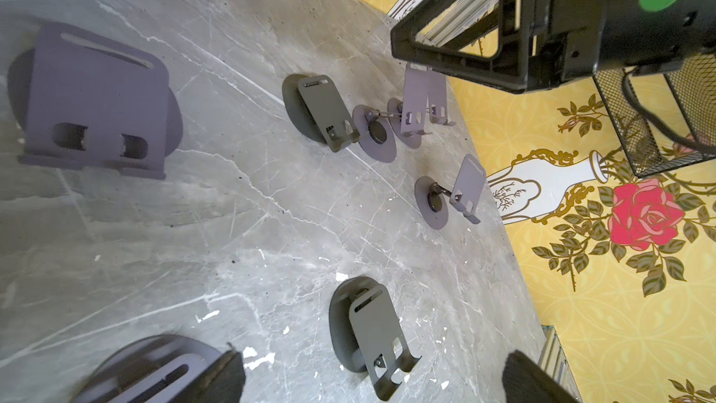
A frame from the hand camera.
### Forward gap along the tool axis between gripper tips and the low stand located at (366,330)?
about 114 millimeters

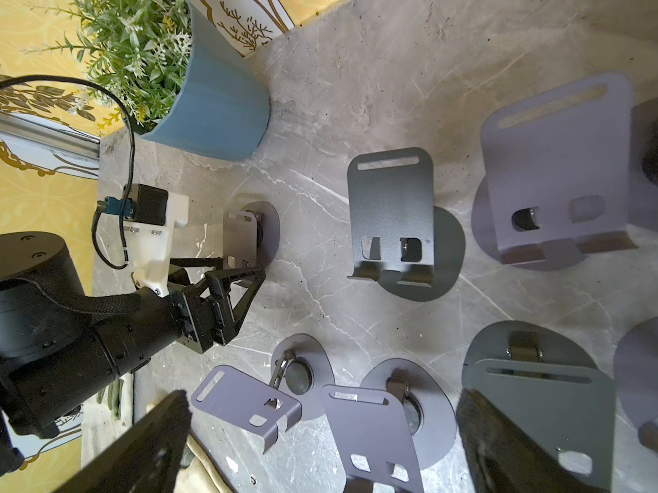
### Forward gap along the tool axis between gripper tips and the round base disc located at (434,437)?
about 83 millimeters

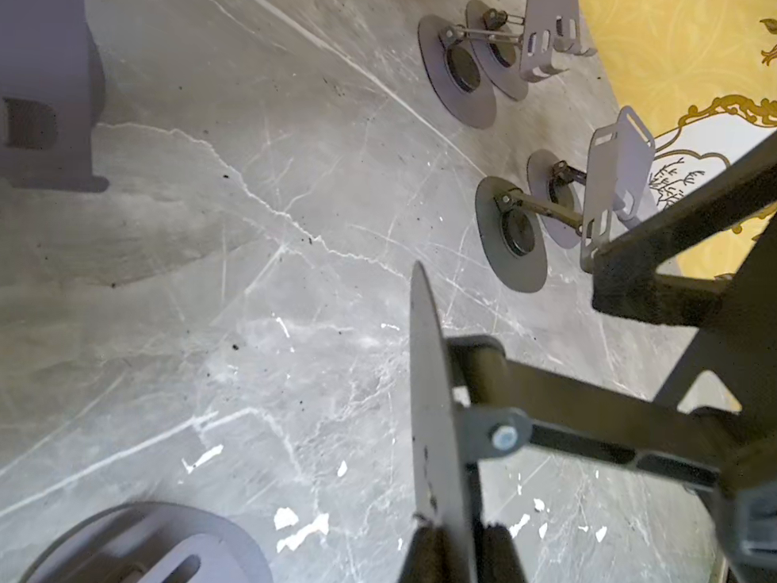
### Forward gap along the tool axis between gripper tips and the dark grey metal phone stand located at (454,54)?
about 345 millimeters

